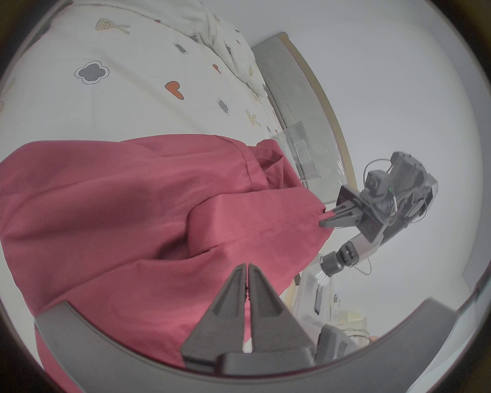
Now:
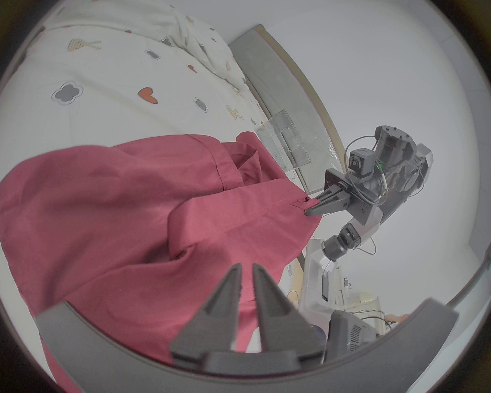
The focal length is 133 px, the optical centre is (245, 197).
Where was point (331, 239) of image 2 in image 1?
[330, 255]
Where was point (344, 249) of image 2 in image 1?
[341, 266]
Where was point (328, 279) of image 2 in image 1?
[322, 293]
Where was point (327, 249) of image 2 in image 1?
[324, 264]
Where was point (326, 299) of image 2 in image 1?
[317, 313]
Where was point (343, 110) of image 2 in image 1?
[356, 129]
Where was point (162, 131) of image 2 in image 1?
[186, 128]
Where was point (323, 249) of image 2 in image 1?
[321, 264]
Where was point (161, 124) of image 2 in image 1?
[185, 121]
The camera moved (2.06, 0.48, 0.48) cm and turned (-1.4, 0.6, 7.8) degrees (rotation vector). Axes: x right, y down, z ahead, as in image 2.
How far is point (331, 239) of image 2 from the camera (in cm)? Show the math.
Match in image 1: (330, 255)
Lens distortion: too large to triangulate
Depth: about 41.3 cm
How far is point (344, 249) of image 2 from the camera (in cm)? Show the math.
Match in image 1: (341, 266)
Lens distortion: too large to triangulate
Depth: about 37.7 cm
